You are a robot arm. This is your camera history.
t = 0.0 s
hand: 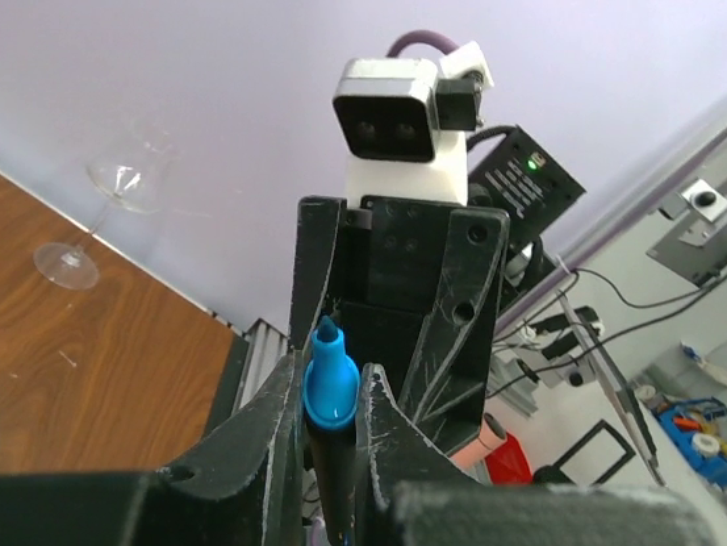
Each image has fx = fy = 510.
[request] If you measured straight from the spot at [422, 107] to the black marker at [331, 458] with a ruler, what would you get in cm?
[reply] That's roughly 14.0cm.
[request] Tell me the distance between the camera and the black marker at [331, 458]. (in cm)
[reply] I'd say 14.1cm.
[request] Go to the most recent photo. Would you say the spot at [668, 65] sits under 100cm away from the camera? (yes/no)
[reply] Yes
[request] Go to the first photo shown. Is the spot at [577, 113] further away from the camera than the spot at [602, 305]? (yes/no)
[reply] No
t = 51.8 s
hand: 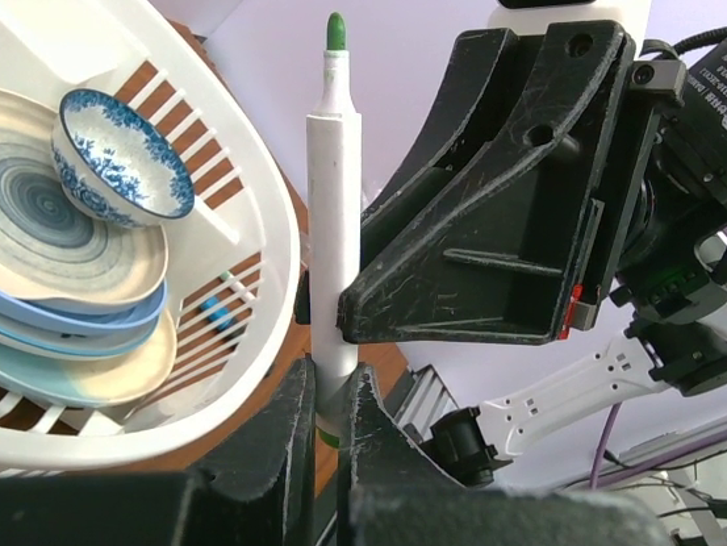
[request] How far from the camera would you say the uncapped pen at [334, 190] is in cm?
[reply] Estimated at 11.5cm.
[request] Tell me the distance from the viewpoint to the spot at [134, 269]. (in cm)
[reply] It's about 40.9cm away.
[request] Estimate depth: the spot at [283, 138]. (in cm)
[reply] Maybe 95.4cm.
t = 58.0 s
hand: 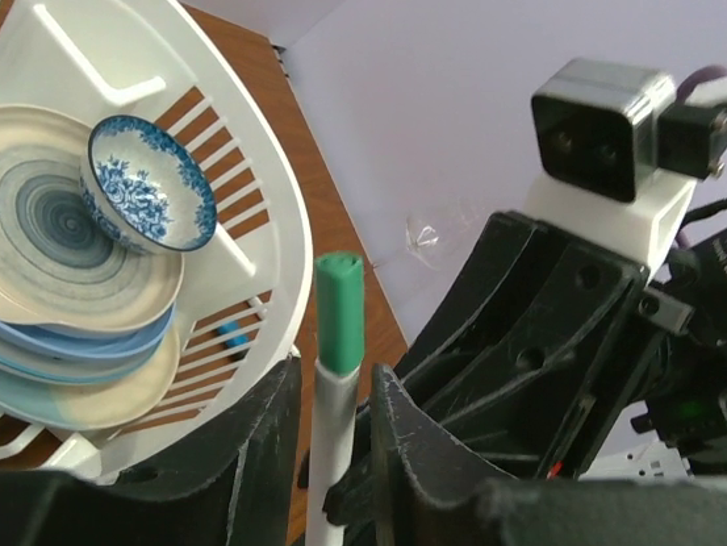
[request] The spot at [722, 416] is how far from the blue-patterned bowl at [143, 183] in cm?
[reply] The distance is about 44.5cm.
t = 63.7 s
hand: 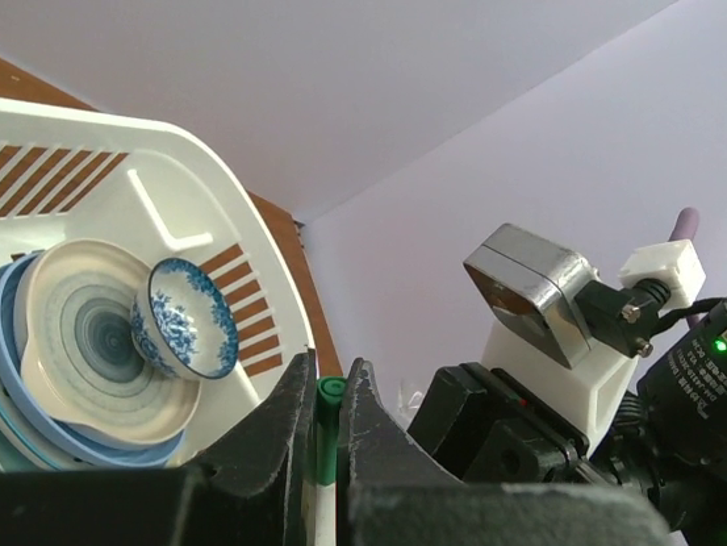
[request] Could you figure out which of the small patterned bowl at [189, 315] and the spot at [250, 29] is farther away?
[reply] The spot at [250, 29].
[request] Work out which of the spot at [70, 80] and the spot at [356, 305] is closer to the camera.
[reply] The spot at [70, 80] is nearer the lens.
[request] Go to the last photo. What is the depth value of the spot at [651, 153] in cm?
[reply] The depth is 83.9cm.
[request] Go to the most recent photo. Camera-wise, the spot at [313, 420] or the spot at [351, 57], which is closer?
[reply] Pretty sure it's the spot at [313, 420].
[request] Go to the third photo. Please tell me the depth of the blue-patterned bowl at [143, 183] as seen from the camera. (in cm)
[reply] Around 44.6cm.
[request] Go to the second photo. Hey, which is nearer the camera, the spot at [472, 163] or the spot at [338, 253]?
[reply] The spot at [338, 253] is nearer.
